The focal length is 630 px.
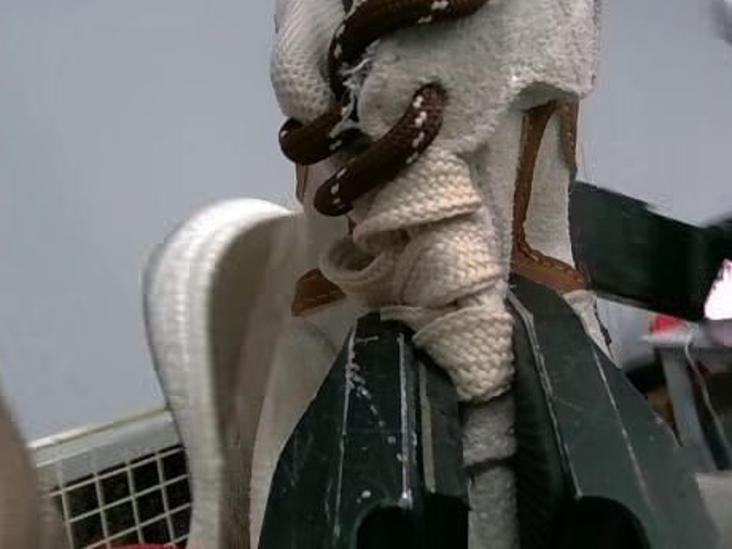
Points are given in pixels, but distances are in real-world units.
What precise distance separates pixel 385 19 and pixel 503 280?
1.37 inches

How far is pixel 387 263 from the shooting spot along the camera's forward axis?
80mm

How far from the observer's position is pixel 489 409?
7.2cm

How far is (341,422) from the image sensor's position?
65mm

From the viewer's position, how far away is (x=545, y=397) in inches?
2.54

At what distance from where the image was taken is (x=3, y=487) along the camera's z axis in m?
0.15

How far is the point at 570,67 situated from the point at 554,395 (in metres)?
0.04

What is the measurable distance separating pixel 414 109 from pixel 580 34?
26 millimetres

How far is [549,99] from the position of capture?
8.1cm

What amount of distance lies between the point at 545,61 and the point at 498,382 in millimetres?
40

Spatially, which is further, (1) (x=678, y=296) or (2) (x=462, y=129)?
(1) (x=678, y=296)

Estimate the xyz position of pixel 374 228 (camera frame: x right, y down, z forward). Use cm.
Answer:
(0.1, -0.6, 7.7)

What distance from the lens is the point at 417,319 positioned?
75mm

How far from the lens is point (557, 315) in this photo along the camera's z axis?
7.6 centimetres

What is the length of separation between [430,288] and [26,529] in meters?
0.13

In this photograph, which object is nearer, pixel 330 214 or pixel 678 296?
pixel 330 214

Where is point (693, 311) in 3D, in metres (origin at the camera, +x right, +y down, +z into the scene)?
(0.085, 0.009, 0.157)

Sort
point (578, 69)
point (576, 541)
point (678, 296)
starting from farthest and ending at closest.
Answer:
point (678, 296) → point (578, 69) → point (576, 541)

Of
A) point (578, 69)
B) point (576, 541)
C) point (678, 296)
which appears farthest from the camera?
point (678, 296)

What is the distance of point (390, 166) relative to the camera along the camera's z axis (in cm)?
7.5

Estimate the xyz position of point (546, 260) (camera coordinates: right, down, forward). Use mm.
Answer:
(29, -2, 98)

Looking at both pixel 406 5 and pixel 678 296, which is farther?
pixel 678 296

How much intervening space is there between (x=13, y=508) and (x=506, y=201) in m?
0.14
